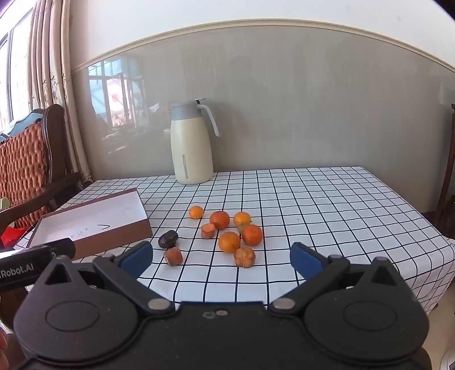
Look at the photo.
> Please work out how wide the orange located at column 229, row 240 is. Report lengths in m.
A gripper closing on the orange located at column 229, row 240 needs an opening of about 0.040 m.
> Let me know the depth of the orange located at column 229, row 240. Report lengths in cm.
Relative to the camera, the orange located at column 229, row 240 sits at a depth of 36.5 cm.
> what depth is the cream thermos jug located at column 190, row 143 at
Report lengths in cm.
From the lens, the cream thermos jug located at column 190, row 143 is about 64.3 cm away.
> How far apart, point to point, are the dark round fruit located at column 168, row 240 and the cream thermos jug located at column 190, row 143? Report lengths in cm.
The dark round fruit located at column 168, row 240 and the cream thermos jug located at column 190, row 143 sit about 35.5 cm from each other.
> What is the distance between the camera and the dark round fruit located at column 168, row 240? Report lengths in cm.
From where the picture was taken, the dark round fruit located at column 168, row 240 is about 38.7 cm away.
